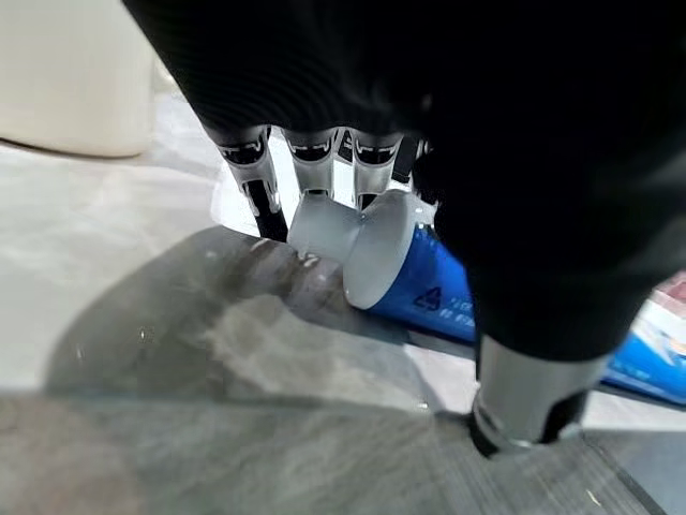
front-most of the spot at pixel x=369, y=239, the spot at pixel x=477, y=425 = the spot at pixel x=477, y=425
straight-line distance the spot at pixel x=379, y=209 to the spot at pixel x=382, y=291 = 38 millimetres
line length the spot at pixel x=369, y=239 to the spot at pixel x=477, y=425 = 86 millimetres
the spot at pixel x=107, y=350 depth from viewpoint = 98 millimetres
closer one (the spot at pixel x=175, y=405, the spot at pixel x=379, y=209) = the spot at pixel x=175, y=405
